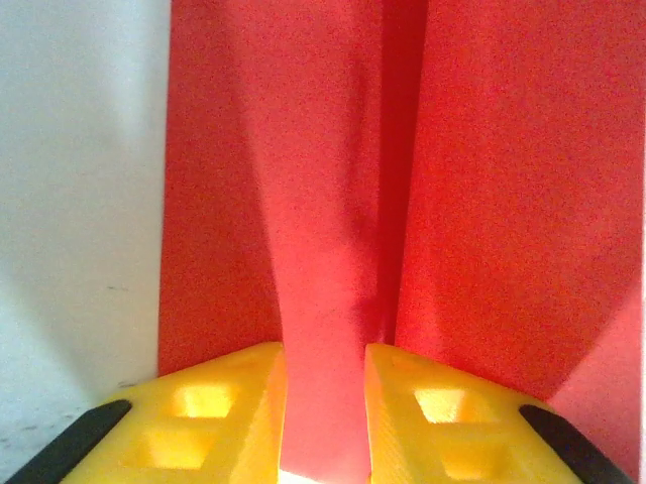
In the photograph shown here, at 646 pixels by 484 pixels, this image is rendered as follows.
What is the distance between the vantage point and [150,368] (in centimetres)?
7.1

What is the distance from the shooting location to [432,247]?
3.37 inches

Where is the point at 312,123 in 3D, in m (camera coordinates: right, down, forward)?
(-0.002, -0.021, 0.072)

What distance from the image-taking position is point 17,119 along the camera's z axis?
0.154 feet

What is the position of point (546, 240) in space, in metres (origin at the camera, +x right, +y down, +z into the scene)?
(0.034, 0.000, 0.060)

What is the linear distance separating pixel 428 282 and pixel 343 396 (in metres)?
0.04

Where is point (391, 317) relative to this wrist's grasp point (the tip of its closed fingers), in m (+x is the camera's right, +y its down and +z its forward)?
(0.017, -0.010, 0.005)

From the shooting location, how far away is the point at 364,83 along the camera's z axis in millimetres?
74

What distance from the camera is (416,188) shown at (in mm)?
88

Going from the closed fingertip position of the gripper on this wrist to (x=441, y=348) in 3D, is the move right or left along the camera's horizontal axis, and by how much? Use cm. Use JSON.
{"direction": "right", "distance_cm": 2.5}

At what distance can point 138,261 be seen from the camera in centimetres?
6.3

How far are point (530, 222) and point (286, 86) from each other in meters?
0.05

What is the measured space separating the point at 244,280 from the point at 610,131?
6.2 centimetres

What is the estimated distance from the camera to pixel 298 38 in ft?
0.21

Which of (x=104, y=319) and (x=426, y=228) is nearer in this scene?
(x=104, y=319)

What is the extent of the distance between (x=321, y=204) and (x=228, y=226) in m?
0.02

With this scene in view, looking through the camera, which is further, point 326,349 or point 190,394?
point 326,349

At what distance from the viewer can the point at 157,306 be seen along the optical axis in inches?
2.68

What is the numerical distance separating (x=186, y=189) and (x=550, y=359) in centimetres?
6.4

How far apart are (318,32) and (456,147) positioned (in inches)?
1.28

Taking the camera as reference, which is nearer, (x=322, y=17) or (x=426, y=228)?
(x=322, y=17)

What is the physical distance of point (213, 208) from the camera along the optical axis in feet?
0.22

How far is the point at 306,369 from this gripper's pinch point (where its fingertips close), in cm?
0.5

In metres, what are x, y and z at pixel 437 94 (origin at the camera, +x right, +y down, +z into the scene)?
(0.023, -0.029, 0.077)

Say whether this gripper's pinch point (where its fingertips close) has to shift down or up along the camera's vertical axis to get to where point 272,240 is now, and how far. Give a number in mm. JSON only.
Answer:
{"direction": "up", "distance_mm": 30}
